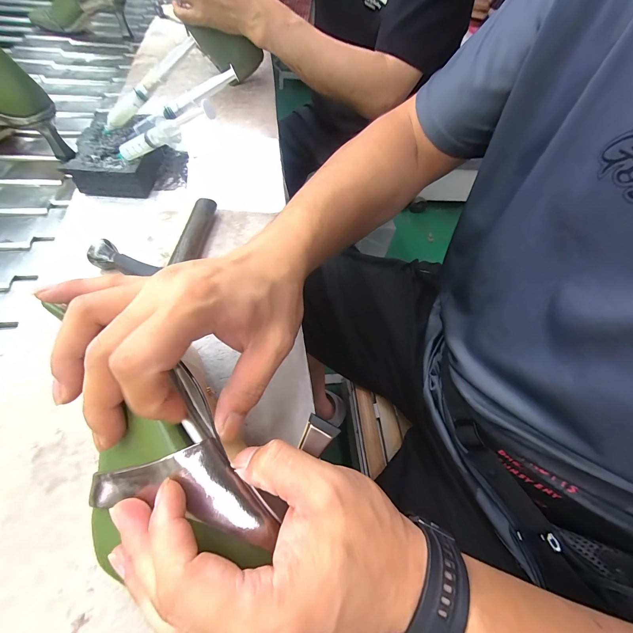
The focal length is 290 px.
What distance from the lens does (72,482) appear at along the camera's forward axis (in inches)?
8.22

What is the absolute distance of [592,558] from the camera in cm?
23.9

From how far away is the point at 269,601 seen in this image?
11.7cm

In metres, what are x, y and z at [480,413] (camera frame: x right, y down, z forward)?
(0.152, 0.090, 0.273)

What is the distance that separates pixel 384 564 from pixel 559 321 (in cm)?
19.1

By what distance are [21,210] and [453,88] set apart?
0.554 metres

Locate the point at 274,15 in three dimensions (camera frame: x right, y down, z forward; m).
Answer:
(-0.063, -0.452, 0.441)

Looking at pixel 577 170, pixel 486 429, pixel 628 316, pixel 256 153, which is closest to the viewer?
pixel 628 316

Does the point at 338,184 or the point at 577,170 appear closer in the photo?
the point at 577,170

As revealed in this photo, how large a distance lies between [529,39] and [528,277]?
6.60 inches

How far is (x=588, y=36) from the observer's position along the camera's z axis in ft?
0.604

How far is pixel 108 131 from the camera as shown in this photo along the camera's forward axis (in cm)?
36.9

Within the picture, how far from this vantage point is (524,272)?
0.237m

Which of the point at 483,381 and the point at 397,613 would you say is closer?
the point at 397,613

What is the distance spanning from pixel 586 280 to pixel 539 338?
5.1 centimetres

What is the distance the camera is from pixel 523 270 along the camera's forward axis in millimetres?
238

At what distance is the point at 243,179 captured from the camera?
0.500 metres

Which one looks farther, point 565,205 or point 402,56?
point 402,56

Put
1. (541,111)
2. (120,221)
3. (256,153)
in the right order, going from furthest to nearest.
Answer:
(256,153)
(120,221)
(541,111)

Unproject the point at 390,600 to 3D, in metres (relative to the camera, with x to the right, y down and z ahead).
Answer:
(0.034, 0.132, 0.137)

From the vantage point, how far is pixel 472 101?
0.249 meters

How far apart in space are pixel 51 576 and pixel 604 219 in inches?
15.97

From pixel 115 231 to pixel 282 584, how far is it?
371 millimetres
